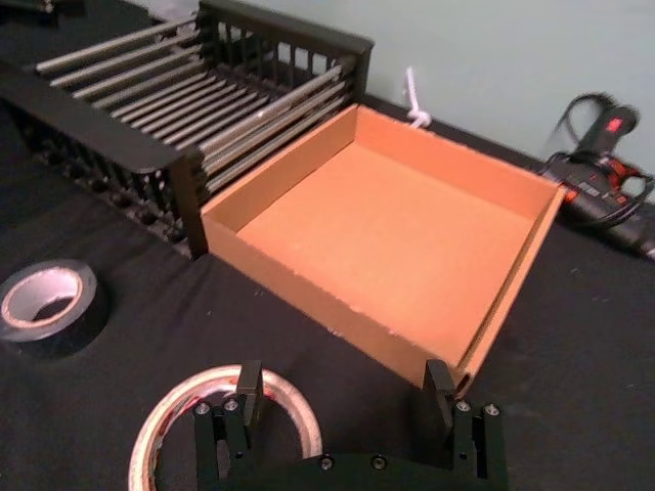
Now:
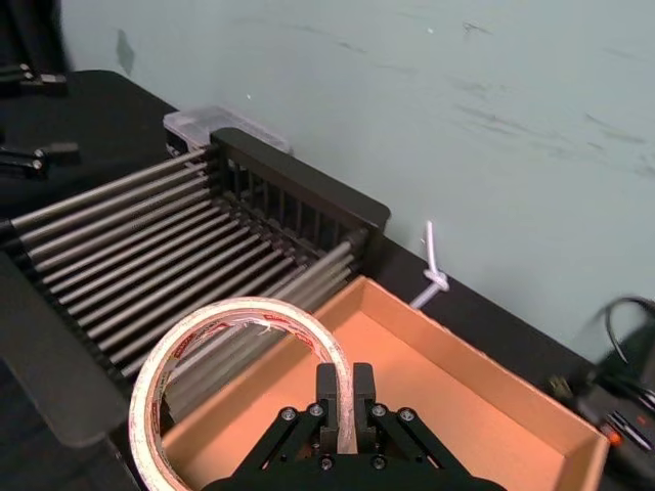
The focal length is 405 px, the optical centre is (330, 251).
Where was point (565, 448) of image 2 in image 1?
[532, 213]
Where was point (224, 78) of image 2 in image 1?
out of view
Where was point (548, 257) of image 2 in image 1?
[514, 74]
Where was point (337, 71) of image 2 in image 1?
out of view
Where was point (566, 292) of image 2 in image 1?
[531, 104]
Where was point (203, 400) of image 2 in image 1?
[231, 183]
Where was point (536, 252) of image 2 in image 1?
[504, 71]
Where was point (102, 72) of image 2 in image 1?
out of view
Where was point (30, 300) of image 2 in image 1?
[75, 103]
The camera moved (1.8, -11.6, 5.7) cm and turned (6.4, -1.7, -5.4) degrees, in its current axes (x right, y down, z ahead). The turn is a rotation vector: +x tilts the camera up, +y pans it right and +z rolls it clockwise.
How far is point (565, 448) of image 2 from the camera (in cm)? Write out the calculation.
Same point in image 1: (532, 213)
Lens distortion: small
Without the rotation = (532, 213) rotated by (-6.4, 1.7, 5.4) degrees = (547, 278)
Parallax in y = 278 - 448 = -170 px
Pixels from centre = 278 - 251 = 27 px
Depth = (focal length · move down - pixels from centre · move ahead) / parallax = (405 · (-11.6) - 27 · 5.7) / (-170) = (-4698 - 153.9) / (-170) = -4851.9 / (-170) = 28.5 cm
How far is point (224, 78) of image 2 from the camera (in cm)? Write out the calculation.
Same point in image 1: out of view, so can't triangulate
Depth ≈ 54.7 cm
